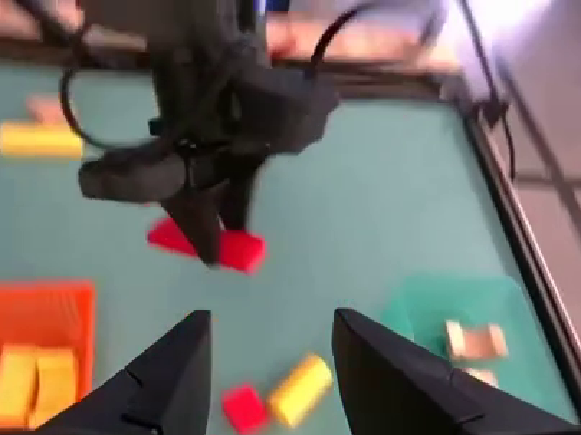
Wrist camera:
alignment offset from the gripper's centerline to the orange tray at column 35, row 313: Left by 19.3 centimeters, then down by 13.8 centimeters
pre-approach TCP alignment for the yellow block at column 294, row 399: Right by 3.6 centimeters, then down by 20.1 centimeters
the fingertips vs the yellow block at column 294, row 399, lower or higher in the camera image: Higher
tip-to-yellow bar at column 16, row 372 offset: Left by 19.5 centimeters, then down by 16.9 centimeters, then forward by 23.2 centimeters
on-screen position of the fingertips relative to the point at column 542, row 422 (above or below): Above
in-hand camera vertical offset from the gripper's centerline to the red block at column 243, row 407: Down by 20.6 centimeters
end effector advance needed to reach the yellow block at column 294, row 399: 24.0 centimeters
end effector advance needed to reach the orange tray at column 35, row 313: 27.8 centimeters
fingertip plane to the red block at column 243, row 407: 23.7 centimeters
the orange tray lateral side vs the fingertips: Left
